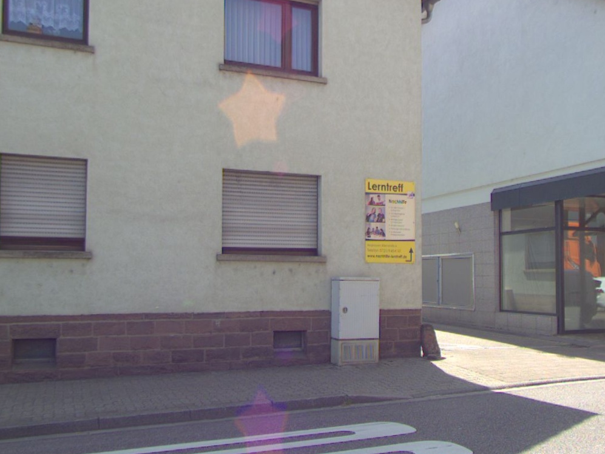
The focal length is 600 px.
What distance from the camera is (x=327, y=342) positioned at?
32.2 ft

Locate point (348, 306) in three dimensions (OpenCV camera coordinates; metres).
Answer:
(0.74, 1.26, 9.82)

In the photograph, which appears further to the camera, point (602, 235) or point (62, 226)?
point (602, 235)

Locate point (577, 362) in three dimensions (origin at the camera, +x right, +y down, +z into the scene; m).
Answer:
(4.53, 2.16, 9.97)

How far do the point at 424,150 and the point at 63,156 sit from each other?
42.5ft

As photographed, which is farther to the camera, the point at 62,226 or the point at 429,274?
the point at 429,274

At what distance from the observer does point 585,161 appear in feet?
44.1

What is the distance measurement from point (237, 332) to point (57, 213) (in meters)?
3.20

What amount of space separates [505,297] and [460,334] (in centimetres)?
352

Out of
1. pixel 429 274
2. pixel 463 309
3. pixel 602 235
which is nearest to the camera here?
pixel 602 235

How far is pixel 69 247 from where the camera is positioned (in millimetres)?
8567

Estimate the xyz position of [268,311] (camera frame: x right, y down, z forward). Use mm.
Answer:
(-556, 1305, 9587)

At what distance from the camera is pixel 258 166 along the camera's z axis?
9706mm

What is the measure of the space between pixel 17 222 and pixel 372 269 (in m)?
5.70

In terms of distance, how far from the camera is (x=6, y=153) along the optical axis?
8.39 meters

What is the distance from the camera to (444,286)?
1813 cm

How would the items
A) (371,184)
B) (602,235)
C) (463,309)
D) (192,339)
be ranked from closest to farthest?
(192,339), (371,184), (602,235), (463,309)

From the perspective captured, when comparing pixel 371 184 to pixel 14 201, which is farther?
pixel 371 184

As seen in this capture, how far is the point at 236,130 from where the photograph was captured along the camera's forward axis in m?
9.61

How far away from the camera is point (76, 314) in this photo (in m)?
8.44

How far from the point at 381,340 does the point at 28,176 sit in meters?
6.20

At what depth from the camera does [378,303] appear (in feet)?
34.2

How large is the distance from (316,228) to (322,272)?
2.39ft
